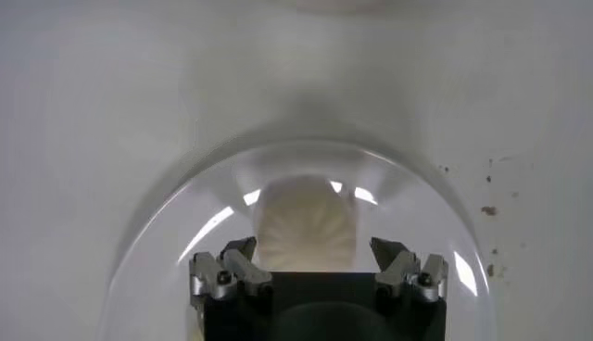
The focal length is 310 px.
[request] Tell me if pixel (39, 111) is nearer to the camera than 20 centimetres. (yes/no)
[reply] no
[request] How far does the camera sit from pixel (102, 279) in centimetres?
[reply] 25.0
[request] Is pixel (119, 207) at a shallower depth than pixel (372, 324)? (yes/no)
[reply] no
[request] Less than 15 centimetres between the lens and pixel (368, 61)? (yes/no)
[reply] no
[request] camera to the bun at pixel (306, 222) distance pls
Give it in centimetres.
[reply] 25.9
